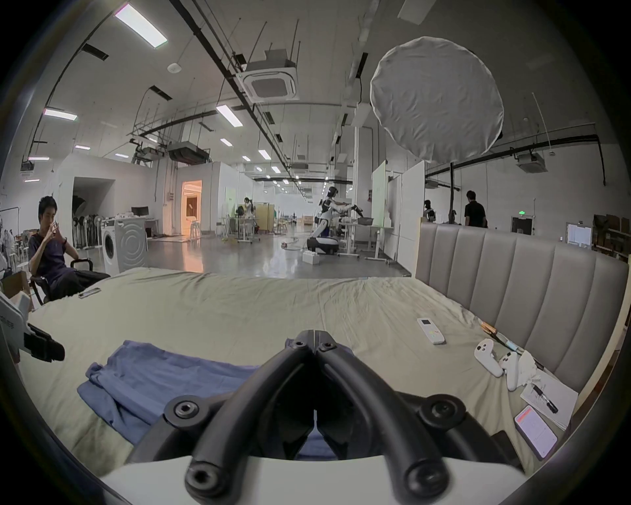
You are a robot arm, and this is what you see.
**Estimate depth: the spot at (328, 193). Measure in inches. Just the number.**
161.0

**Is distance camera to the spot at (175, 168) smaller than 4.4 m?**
No.

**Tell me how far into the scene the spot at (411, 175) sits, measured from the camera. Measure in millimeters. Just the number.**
2700

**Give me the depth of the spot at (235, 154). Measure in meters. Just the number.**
6.737

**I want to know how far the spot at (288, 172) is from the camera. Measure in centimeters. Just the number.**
708.0

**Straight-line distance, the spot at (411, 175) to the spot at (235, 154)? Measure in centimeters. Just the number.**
705.0

